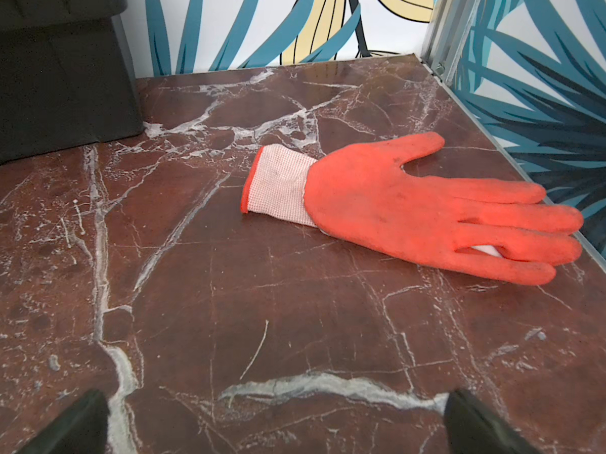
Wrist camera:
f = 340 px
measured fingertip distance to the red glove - 0.18 meters
